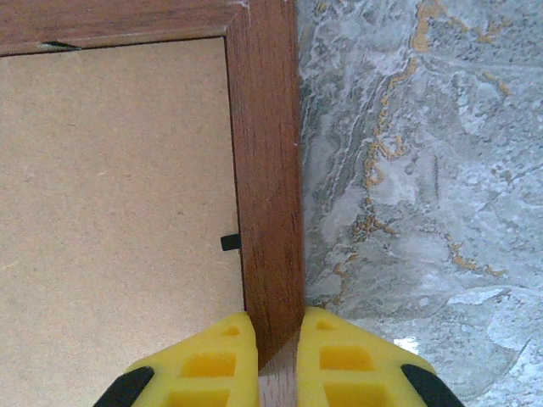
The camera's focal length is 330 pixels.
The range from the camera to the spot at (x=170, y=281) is 104 mm.
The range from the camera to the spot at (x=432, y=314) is 97 mm.
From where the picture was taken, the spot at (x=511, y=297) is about 93 mm away.
